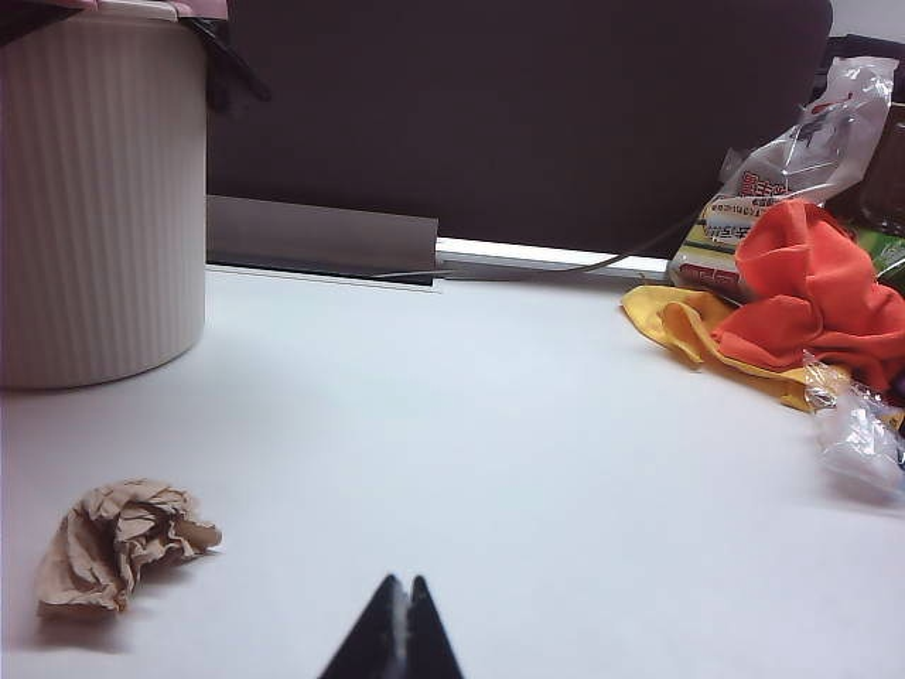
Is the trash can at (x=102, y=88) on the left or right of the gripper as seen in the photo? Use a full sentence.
Aligning the TCP with the trash can at (x=102, y=88) requires a shift to the left.
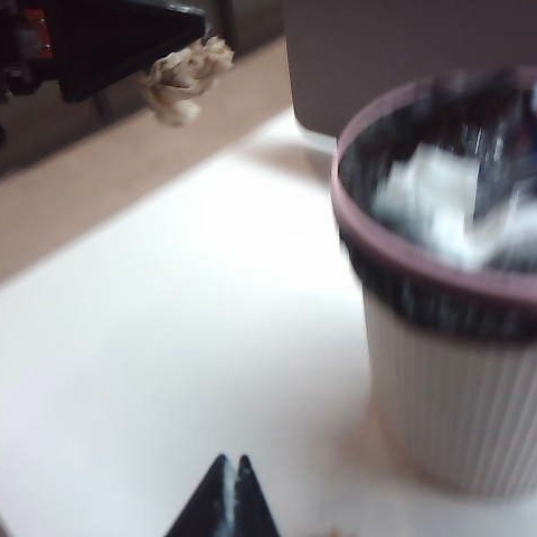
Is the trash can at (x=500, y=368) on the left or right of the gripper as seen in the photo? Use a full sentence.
Aligning the TCP with the trash can at (x=500, y=368) requires a shift to the right.
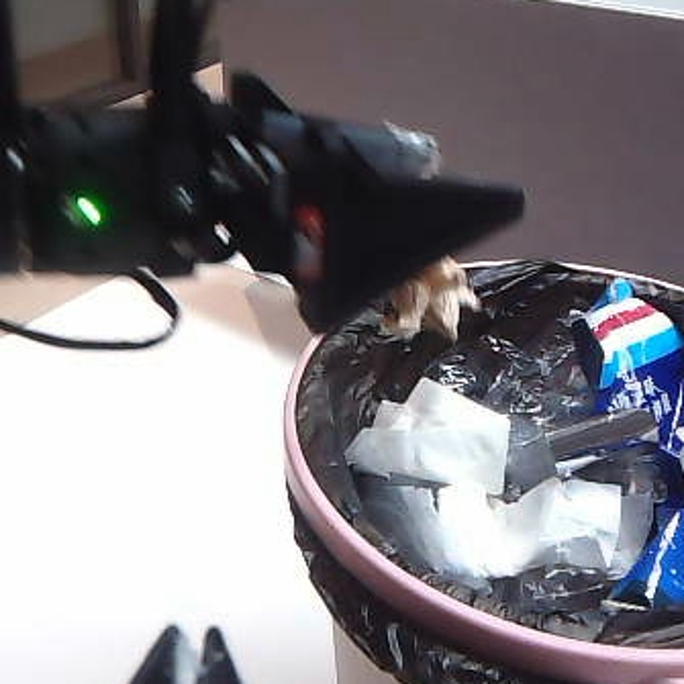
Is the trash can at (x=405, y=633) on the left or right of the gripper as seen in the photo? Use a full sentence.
Aligning the TCP with the trash can at (x=405, y=633) requires a shift to the right.
